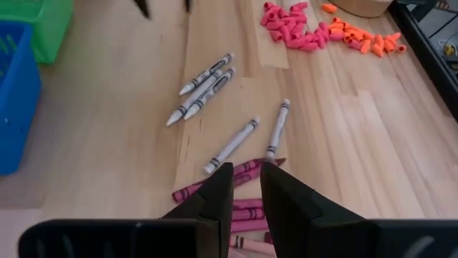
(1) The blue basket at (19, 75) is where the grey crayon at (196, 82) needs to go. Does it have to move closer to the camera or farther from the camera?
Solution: closer
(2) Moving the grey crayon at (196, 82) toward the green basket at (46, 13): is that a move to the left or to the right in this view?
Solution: left
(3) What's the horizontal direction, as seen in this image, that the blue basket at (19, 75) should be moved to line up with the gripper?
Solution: right
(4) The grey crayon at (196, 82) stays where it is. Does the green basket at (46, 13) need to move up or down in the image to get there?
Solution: down
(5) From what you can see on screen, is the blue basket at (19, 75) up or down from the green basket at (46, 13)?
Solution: down
